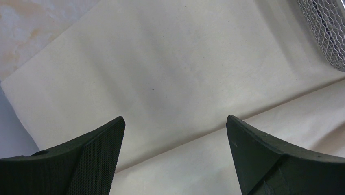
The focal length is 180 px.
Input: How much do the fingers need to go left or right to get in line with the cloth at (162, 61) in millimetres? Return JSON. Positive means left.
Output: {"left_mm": 17}
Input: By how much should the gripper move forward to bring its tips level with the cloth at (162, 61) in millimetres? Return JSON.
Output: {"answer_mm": 111}
